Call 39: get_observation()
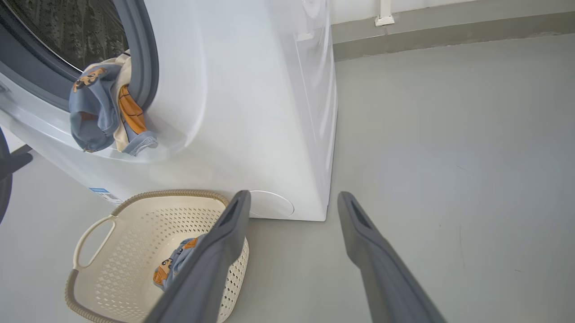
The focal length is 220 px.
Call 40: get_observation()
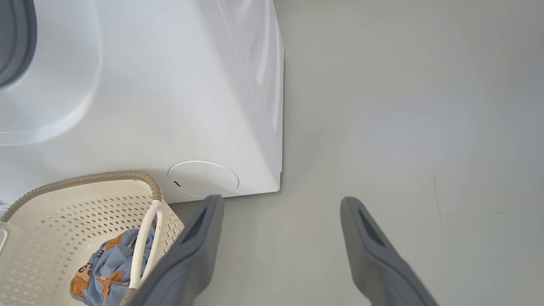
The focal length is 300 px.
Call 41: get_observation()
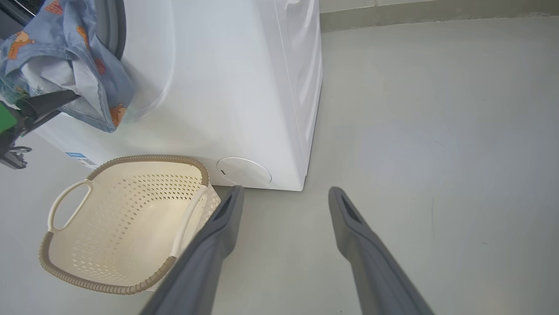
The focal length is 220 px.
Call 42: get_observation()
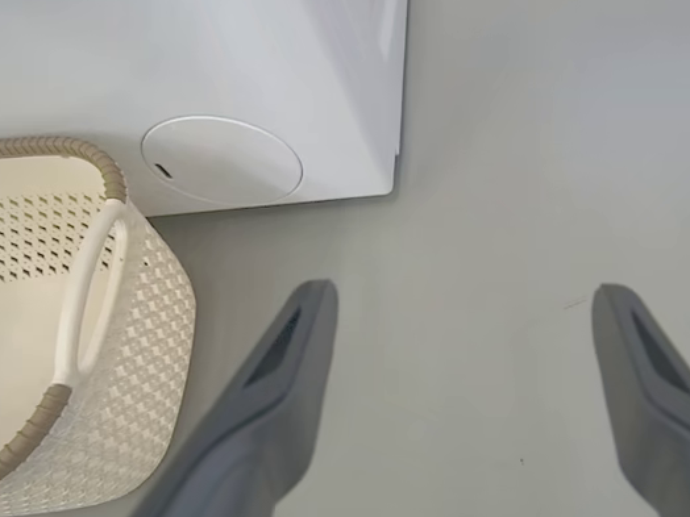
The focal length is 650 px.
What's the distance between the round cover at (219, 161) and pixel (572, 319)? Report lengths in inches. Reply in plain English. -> It's about 9 inches.
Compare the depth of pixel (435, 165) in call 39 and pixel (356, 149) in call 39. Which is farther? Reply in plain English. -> It would be pixel (356, 149) in call 39.
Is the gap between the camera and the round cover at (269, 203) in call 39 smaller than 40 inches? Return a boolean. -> True
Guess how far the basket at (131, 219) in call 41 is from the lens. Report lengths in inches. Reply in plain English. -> Approximately 18 inches.
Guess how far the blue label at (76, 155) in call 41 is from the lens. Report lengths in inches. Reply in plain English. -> Looks like 18 inches.
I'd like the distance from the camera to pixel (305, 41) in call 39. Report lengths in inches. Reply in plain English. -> It's 10 inches away.
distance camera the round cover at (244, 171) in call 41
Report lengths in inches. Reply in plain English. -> Looks like 15 inches.
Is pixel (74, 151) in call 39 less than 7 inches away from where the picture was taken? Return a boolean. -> False
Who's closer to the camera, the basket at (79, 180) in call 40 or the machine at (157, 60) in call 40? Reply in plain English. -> The machine is nearer.
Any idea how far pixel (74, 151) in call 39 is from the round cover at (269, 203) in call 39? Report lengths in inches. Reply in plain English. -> Estimated: 14 inches.
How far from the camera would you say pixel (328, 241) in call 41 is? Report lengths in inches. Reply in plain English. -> The depth is 13 inches.
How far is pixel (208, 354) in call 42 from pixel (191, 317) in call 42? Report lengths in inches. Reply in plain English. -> It's about 1 inch.
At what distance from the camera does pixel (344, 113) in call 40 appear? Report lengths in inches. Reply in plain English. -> About 20 inches from the camera.
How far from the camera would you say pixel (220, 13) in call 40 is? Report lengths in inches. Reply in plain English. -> Close to 11 inches.
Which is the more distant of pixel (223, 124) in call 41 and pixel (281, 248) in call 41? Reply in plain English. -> Pixel (281, 248) in call 41 lies farther out.
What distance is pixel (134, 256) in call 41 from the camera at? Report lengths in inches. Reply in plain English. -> The depth is 16 inches.
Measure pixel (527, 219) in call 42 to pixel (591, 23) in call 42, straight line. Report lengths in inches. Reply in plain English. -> 7 inches or so.
